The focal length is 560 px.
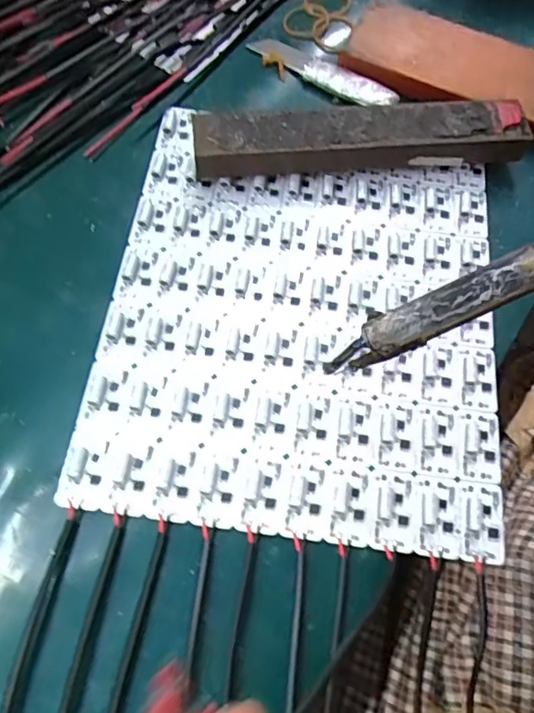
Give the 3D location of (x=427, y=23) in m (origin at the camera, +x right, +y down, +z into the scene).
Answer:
(0.106, -0.219, 0.366)

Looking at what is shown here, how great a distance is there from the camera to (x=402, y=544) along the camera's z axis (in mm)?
246

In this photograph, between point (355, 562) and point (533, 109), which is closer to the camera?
point (355, 562)

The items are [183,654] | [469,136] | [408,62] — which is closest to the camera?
[183,654]

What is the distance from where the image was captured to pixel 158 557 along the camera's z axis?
0.792 ft

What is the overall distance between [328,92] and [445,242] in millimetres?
130

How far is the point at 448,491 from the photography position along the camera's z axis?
25.5 centimetres

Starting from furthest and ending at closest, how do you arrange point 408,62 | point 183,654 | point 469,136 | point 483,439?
point 408,62 > point 469,136 > point 483,439 > point 183,654

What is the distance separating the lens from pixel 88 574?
0.237 metres

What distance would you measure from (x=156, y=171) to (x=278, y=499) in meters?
0.199

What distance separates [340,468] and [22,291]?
18.5 centimetres

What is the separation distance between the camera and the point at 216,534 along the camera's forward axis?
246 millimetres

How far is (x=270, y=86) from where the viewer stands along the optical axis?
363 millimetres

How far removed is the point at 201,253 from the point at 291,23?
197 mm

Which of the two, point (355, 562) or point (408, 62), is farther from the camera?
point (408, 62)

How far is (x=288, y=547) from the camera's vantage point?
0.245m

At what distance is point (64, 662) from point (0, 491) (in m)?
0.077

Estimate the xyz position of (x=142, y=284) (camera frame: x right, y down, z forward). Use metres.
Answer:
(-0.066, -0.038, 0.295)

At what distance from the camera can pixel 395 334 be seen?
0.198 m

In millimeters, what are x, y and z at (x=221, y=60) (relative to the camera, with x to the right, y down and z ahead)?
(-30, -196, 370)

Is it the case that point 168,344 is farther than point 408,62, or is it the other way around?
point 408,62

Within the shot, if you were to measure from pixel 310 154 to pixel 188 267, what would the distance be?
0.094 m

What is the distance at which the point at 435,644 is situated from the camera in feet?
1.035
